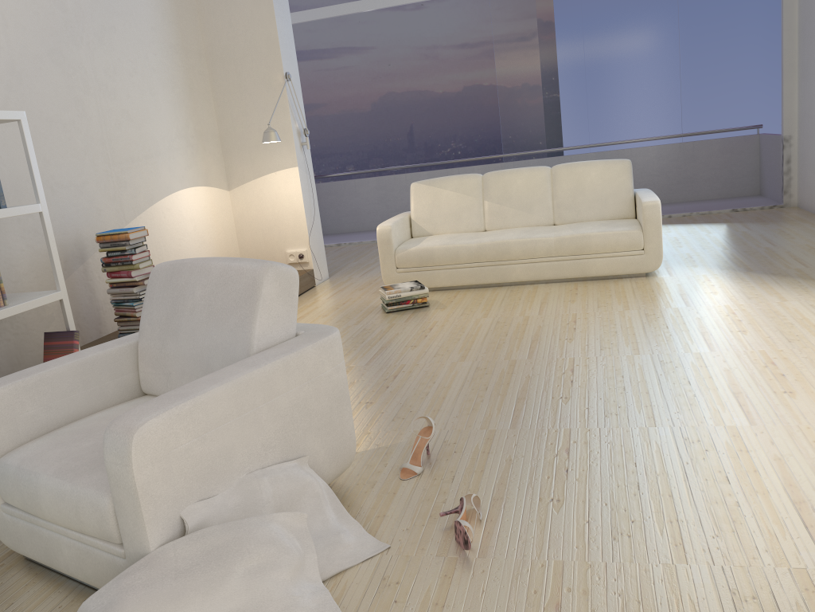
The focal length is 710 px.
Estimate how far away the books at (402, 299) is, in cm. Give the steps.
Edges: (382, 302), (428, 297)
Physical size ≈ 34.1 cm
Size in the image = √((428 − 382)² + (302 − 297)²) = 46 px
Distance from the camera = focal length × physical size ÷ size in the image = 710 × 34.1 ÷ 46 = 526.3 cm
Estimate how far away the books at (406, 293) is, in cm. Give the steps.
Edges: (379, 294), (428, 289)
Physical size ≈ 36.2 cm
Size in the image = √((428 − 379)² + (294 − 289)²) = 49 px
Distance from the camera = focal length × physical size ÷ size in the image = 710 × 36.2 ÷ 49 = 524.5 cm
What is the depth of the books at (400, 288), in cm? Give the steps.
Edges: (381, 293), (424, 286)
Physical size ≈ 32.6 cm
Size in the image = √((424 − 381)² + (293 − 286)²) = 44 px
Distance from the camera = focal length × physical size ÷ size in the image = 710 × 32.6 ÷ 44 = 526.0 cm
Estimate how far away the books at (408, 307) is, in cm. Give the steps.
Edges: (382, 309), (428, 305)
Physical size ≈ 34.4 cm
Size in the image = √((428 − 382)² + (309 − 305)²) = 46 px
Distance from the camera = focal length × physical size ÷ size in the image = 710 × 34.4 ÷ 46 = 531.0 cm
